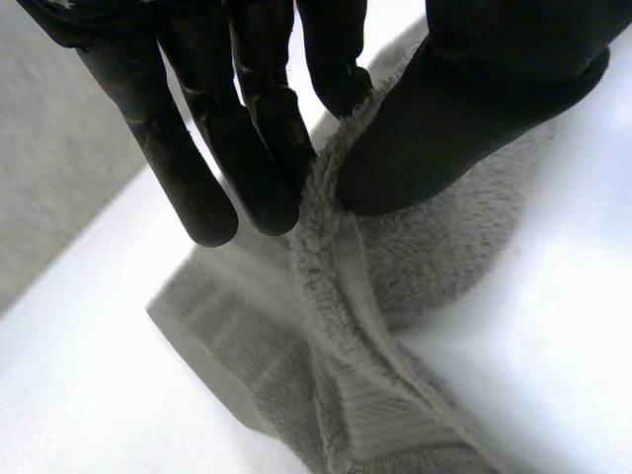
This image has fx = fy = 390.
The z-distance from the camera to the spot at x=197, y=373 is 316 mm.
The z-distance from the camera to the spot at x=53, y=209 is 603 mm.
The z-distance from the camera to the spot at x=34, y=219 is 591 mm.
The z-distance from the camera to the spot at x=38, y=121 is 554 mm.
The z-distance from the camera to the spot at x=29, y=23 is 513 mm.
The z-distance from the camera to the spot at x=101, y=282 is 503 mm.
